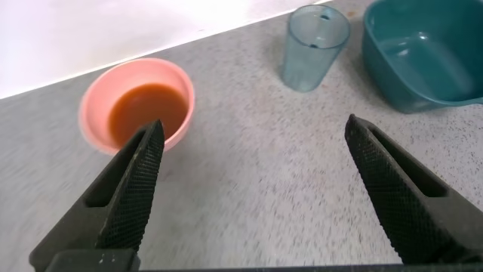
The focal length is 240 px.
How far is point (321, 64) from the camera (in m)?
0.34
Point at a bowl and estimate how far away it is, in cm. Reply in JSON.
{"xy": [423, 38], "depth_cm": 43.9}
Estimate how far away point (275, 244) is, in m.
0.32
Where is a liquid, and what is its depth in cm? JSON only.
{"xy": [152, 103], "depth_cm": 37.6}
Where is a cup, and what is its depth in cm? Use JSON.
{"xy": [319, 26], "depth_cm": 35.6}
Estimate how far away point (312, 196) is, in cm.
34.0
